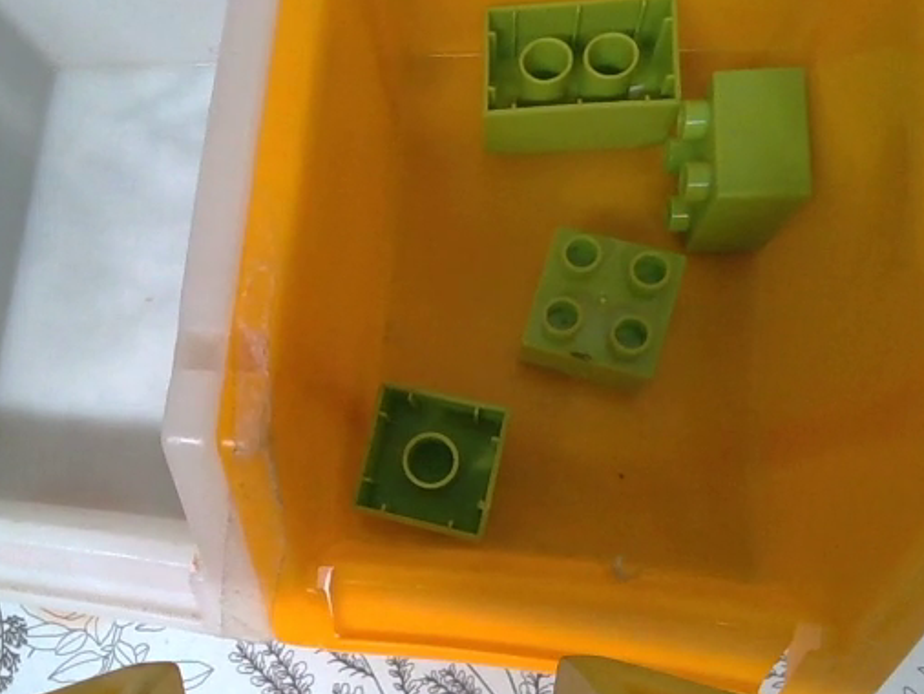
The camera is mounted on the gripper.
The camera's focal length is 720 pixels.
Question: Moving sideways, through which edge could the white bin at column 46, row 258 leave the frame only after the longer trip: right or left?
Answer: right

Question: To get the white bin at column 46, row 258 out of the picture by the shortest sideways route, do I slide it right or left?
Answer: left

